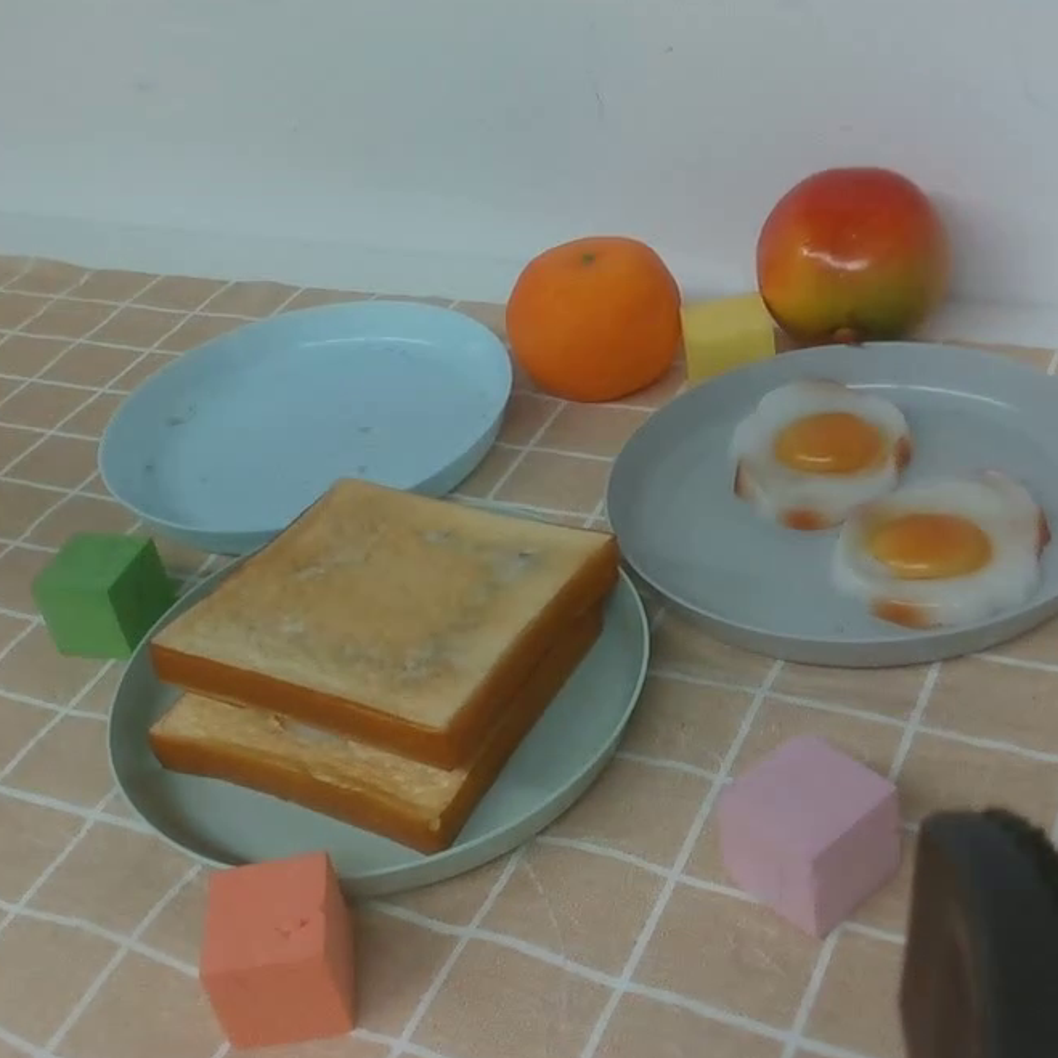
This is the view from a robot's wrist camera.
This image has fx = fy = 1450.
In comparison to the grey-blue plate at (x=994, y=416), how is the orange-red cube at (x=281, y=941) placed relative to the camera: farther or closer?
1) farther
2) closer
2
Assess: is the orange-red cube at (x=281, y=941) too wide for a finger spread of 1.9 cm?
1) Yes
2) No
1
Relative to the photo, should the grey-blue plate at (x=994, y=416) be pushed down or up so it arrives at the pink cube at (x=808, y=809)?
1) up
2) down
2
Is the pink cube at (x=808, y=809) broader than 3 cm?
1) Yes
2) No
1
To be placed on the pink cube at (x=808, y=809), does the top slice have to go down or up in the frame?
1) down
2) up
1
left or right: which way does the grey-blue plate at (x=994, y=416) go to reach the pink cube at (x=808, y=809)?
1) right
2) left
2
To get to the pale mint-green plate at (x=223, y=821) in this view, which way must the grey-blue plate at (x=994, y=416) slide, left or right?
1) left
2) right
1
